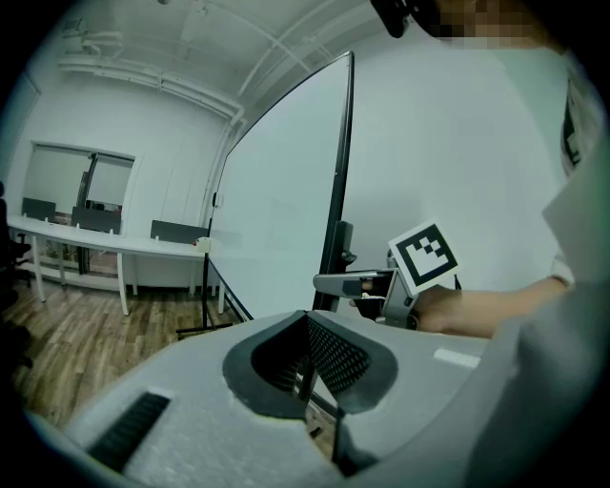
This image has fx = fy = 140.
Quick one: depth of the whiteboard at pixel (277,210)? 36.0cm
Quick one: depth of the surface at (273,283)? 34.2cm
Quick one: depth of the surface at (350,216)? 75.3cm
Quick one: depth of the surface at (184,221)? 166.8cm
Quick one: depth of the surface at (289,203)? 32.8cm
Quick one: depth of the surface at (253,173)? 52.2cm
